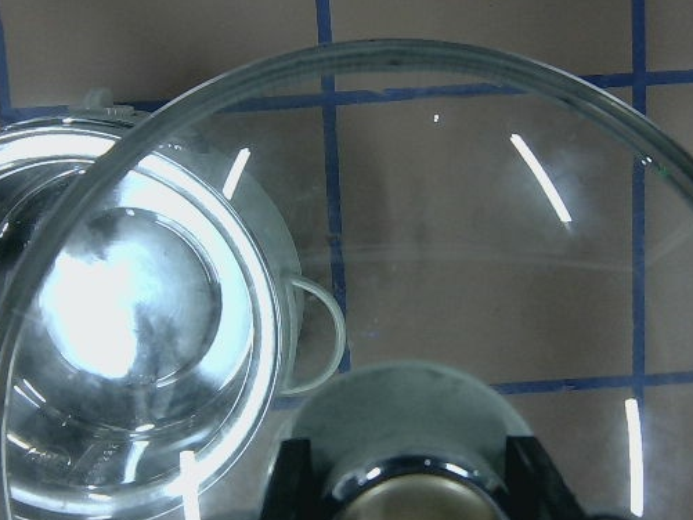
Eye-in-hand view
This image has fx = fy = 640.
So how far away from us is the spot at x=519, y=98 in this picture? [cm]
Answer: 47.8 cm.
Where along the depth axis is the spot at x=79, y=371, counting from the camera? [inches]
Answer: It's 18.4 in away.
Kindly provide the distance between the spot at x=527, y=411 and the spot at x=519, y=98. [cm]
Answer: 24.7 cm or so.
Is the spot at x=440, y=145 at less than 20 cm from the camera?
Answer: No.
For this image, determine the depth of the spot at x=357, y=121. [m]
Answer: About 0.481 m from the camera.
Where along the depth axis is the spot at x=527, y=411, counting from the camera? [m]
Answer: 0.520 m.
